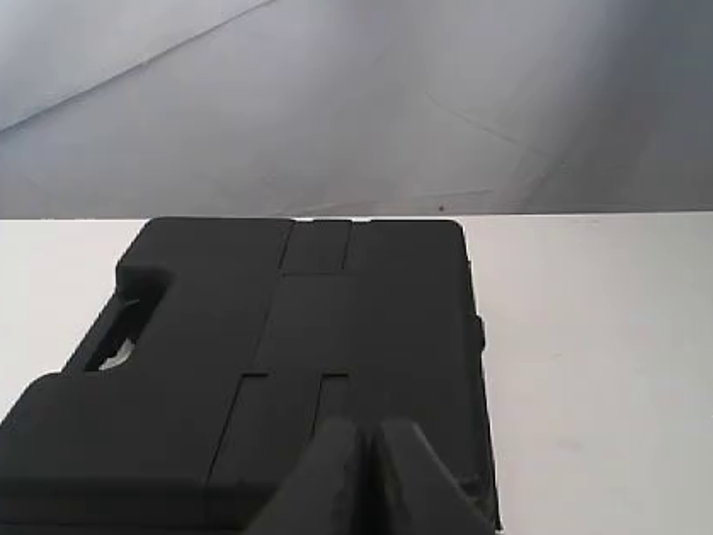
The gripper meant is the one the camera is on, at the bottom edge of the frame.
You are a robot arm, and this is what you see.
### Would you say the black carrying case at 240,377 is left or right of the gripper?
left

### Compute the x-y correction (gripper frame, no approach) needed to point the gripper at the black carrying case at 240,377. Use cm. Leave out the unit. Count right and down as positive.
-5.3, 10.4

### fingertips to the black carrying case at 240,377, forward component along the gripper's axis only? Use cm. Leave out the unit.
25.6

